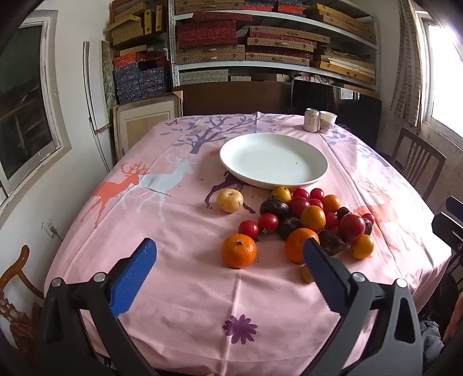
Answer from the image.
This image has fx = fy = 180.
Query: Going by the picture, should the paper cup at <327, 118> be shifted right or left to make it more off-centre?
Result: Right
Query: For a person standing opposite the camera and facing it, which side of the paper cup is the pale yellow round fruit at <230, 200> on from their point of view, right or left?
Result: Right
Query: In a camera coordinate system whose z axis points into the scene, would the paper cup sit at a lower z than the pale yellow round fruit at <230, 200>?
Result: No
